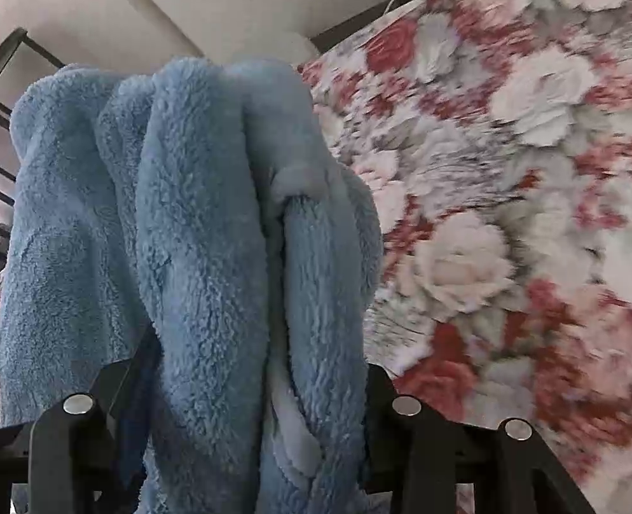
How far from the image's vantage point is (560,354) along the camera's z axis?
208 mm

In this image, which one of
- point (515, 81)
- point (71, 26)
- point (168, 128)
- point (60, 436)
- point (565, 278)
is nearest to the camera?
point (60, 436)

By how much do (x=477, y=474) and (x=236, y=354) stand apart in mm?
66

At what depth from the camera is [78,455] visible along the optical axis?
6.3 cm

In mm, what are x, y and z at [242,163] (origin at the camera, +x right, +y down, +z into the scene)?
(-19, -24, 98)

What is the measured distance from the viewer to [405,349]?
0.276 metres

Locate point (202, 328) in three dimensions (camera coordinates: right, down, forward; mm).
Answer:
(-27, 17, 89)

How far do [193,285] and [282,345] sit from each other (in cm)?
2.7

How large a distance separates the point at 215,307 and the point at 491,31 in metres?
0.364

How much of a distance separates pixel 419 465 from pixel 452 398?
7.48 inches

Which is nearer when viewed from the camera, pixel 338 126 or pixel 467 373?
pixel 467 373

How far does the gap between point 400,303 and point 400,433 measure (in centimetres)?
21.5

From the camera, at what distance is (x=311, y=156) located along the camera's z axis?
10.2 cm

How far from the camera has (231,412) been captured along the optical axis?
3.54 inches

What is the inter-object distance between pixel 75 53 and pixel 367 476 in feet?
3.412

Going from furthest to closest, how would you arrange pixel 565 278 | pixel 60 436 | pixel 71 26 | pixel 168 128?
pixel 71 26, pixel 565 278, pixel 168 128, pixel 60 436

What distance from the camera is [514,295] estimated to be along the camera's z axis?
24.4cm

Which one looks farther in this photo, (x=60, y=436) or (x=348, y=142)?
(x=348, y=142)

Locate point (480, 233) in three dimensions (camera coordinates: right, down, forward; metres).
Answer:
(0.125, -0.016, 0.275)

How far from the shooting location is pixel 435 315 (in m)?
0.273

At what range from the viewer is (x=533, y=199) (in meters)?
0.259

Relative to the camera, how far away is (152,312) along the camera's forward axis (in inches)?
3.77

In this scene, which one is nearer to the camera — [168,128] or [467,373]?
[168,128]
